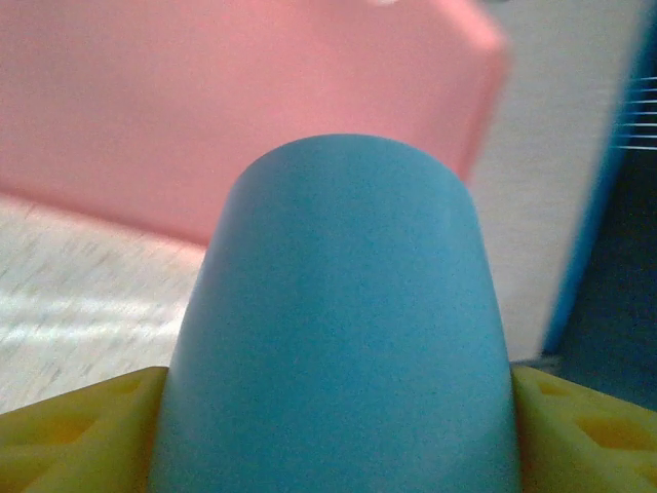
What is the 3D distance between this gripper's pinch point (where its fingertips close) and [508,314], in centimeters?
52.2

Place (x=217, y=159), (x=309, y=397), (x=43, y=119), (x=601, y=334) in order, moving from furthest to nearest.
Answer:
1. (x=601, y=334)
2. (x=217, y=159)
3. (x=43, y=119)
4. (x=309, y=397)

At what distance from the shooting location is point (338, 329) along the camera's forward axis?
64 mm

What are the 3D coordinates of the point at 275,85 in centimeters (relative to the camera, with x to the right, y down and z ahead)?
(-3.6, -10.9, 27.2)

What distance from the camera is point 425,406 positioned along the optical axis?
61 millimetres

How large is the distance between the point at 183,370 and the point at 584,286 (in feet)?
2.459

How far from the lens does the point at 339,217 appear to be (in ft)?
0.257

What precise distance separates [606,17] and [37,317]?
0.681 m

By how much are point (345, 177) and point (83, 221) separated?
20.2cm

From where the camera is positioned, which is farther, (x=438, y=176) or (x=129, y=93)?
(x=129, y=93)

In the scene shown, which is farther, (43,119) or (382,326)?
(43,119)

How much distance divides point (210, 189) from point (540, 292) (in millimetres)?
523

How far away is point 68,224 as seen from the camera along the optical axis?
0.224 meters

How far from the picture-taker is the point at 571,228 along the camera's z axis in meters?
0.599

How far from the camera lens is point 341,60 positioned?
11.66 inches

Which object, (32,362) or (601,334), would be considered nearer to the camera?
(32,362)

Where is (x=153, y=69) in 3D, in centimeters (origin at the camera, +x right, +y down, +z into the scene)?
(-10.0, -10.1, 22.7)

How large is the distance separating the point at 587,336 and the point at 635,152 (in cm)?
30.6

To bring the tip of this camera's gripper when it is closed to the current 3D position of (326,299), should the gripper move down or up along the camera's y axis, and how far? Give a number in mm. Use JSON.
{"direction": "up", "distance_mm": 25}

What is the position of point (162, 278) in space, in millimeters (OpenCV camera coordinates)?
(-109, 22, 262)

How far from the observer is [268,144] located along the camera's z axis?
11.02 inches

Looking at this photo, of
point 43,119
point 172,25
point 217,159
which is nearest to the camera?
point 43,119

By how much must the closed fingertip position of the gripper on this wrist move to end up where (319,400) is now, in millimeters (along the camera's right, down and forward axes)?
(-3, -11, -34)

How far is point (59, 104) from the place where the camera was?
0.206 metres

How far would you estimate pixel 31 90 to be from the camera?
19.8 centimetres

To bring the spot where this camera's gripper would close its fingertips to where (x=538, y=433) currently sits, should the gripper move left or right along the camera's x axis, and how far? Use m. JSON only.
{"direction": "right", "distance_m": 0.039}
